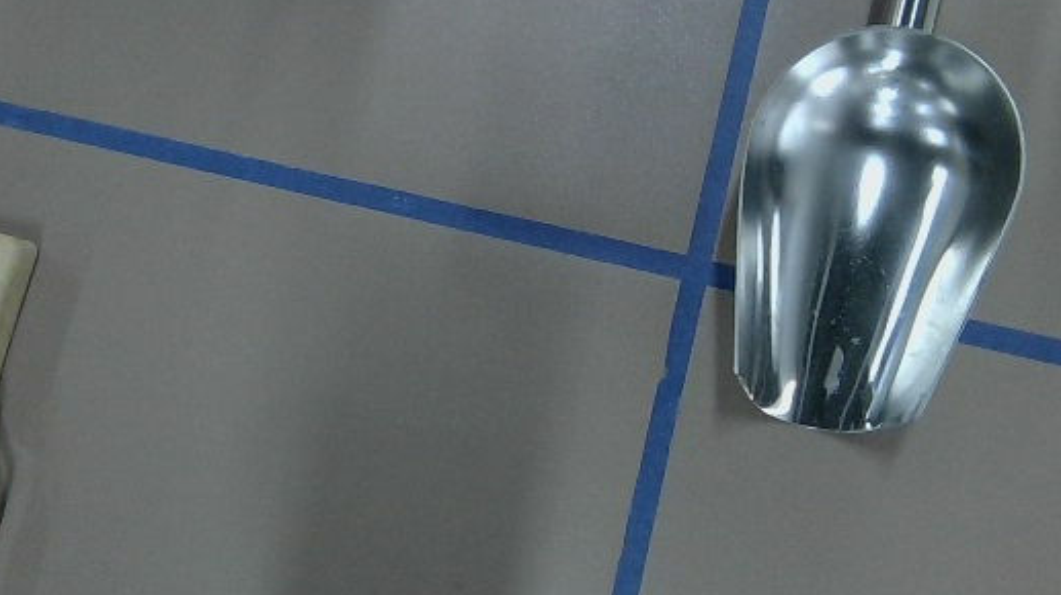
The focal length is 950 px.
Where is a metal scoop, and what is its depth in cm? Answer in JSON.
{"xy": [881, 169], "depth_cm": 33.0}
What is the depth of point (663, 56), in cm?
37.9
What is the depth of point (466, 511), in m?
0.36
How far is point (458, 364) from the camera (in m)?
0.37
